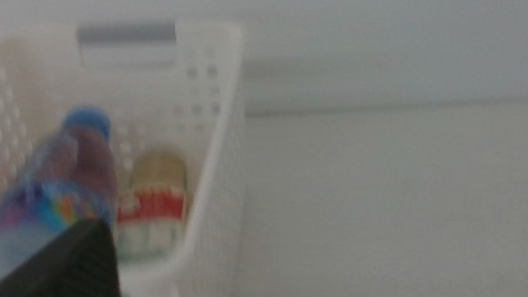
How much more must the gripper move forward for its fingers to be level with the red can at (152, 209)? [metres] 0.291
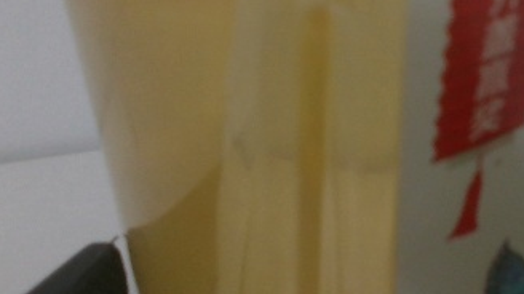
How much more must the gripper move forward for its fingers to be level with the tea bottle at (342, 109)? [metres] 0.027
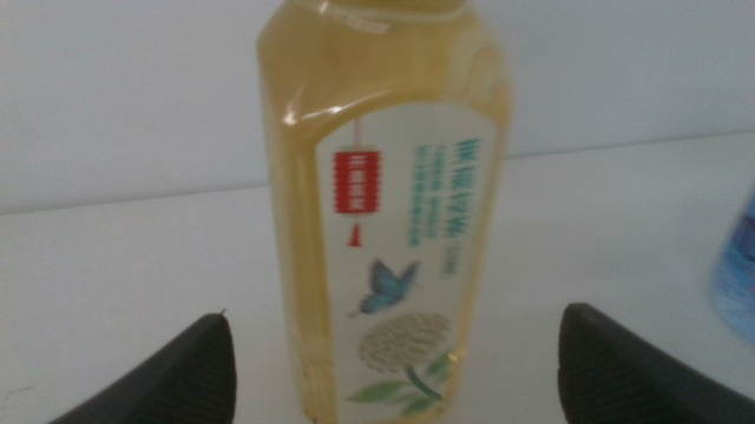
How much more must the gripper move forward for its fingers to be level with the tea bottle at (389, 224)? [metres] 0.023
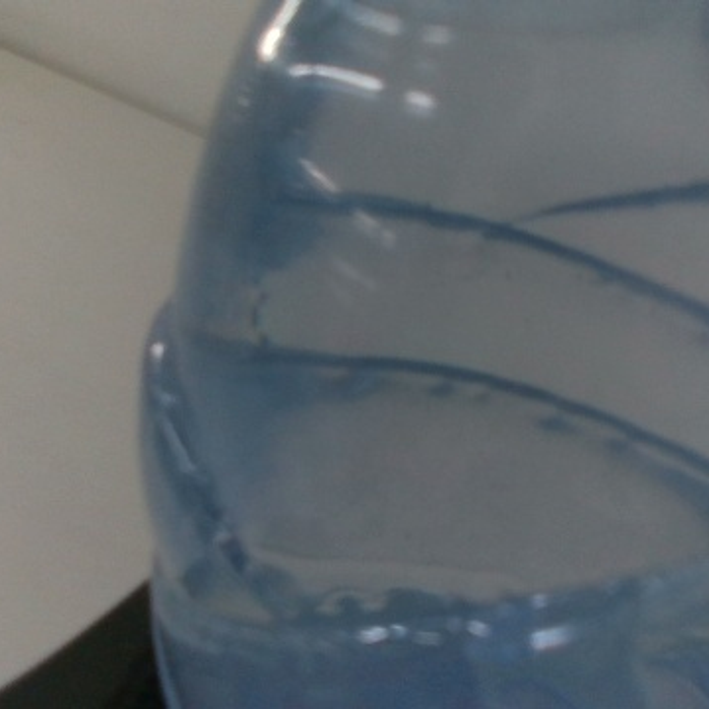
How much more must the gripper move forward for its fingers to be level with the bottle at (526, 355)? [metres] 0.141
